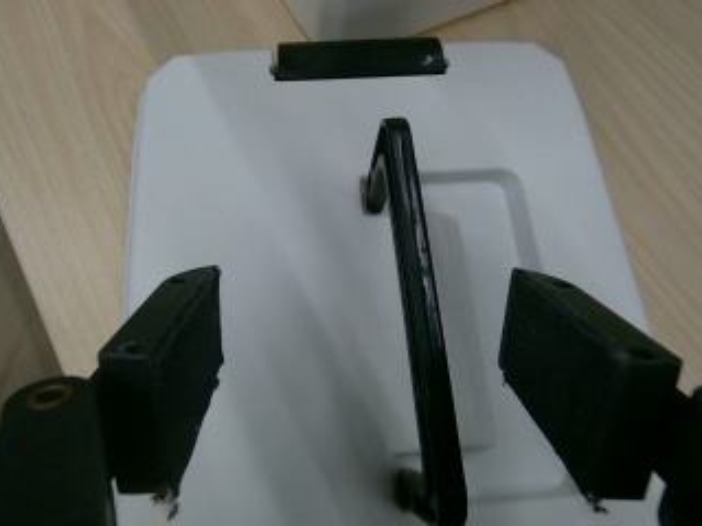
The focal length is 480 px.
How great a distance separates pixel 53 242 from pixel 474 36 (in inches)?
8.51

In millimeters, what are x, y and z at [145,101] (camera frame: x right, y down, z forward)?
(-79, -62, 178)

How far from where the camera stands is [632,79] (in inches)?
9.49

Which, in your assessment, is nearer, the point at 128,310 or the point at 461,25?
the point at 128,310

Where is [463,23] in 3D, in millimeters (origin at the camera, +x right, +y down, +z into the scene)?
(56, -120, 241)

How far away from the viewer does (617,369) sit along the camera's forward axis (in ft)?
0.24

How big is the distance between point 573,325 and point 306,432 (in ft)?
0.31

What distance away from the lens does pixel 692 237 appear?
217 mm

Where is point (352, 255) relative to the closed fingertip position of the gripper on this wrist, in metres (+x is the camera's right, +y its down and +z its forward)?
(0.000, -0.009, 0.054)

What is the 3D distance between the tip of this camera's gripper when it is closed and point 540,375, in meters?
0.04

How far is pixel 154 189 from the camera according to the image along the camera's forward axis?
16.8 centimetres

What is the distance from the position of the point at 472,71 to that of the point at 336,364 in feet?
0.43

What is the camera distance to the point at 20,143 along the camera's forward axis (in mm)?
196

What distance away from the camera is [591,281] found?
0.17 m

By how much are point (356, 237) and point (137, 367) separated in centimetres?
11.0

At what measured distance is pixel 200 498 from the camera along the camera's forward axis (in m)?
0.14

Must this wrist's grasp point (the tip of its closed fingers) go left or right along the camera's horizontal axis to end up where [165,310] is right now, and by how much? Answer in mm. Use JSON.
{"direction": "left", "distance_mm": 33}

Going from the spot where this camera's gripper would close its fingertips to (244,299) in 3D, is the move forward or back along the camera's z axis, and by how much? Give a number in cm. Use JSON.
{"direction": "forward", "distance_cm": 4.6}

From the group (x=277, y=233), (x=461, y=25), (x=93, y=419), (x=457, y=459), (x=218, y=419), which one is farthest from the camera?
(x=461, y=25)

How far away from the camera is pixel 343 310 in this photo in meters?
0.16

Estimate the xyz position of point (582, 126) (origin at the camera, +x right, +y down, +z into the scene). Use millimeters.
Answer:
(90, -54, 193)

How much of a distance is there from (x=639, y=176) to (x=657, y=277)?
4.8 centimetres

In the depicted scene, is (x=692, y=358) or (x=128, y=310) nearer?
(x=128, y=310)

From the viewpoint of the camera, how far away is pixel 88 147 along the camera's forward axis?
0.20 metres

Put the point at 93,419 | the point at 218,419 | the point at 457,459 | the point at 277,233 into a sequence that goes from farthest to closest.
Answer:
the point at 277,233 → the point at 218,419 → the point at 457,459 → the point at 93,419

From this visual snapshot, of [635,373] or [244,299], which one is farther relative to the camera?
[244,299]

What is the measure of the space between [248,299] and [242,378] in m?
0.03
